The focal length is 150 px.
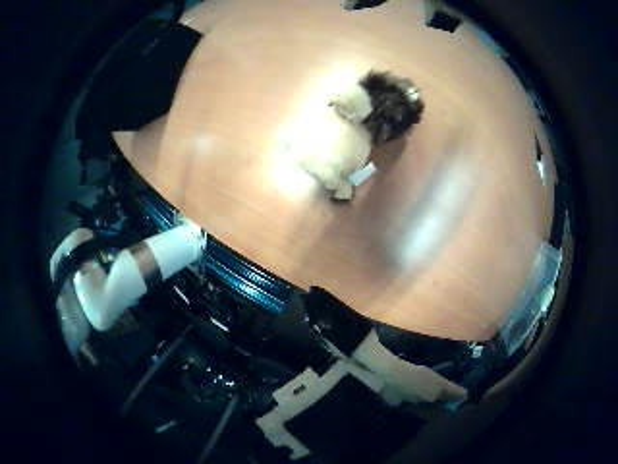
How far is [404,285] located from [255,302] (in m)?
0.34

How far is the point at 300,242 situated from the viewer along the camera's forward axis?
219 millimetres

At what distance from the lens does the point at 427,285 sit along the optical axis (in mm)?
198

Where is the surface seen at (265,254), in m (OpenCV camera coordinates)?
(-0.070, 0.046, 0.239)

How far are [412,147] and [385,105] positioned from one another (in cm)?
10.2

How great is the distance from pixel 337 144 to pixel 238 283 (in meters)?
0.36

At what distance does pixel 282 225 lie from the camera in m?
0.22

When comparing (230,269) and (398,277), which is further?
(230,269)

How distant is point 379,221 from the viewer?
18.6cm

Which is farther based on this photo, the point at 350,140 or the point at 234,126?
the point at 234,126

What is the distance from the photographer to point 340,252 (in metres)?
0.21

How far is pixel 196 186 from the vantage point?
227 mm

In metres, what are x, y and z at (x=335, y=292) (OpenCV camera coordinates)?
(0.050, 0.114, 0.236)

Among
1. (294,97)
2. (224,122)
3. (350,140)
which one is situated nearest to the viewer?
(350,140)

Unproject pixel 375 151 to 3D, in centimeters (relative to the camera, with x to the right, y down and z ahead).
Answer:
(8.8, -9.7, 16.0)

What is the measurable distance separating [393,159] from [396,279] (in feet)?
0.60

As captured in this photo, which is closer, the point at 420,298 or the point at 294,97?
the point at 294,97

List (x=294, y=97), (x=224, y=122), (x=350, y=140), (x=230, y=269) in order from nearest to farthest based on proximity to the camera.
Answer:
(x=350, y=140) < (x=294, y=97) < (x=224, y=122) < (x=230, y=269)

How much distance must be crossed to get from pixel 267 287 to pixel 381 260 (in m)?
0.25

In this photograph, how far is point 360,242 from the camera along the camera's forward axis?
0.20m

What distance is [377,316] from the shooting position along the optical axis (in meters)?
0.24

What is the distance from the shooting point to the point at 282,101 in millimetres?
158

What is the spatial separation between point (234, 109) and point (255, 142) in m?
0.08
